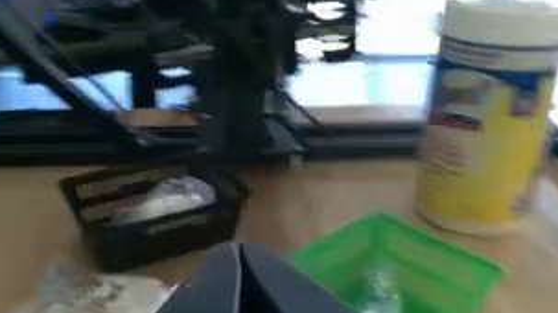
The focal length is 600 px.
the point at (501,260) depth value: 56.0 cm
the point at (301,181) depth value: 67.9 cm
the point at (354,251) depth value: 49.5 cm
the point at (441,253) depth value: 48.2 cm
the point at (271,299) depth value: 8.2 cm
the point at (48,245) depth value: 54.2 cm
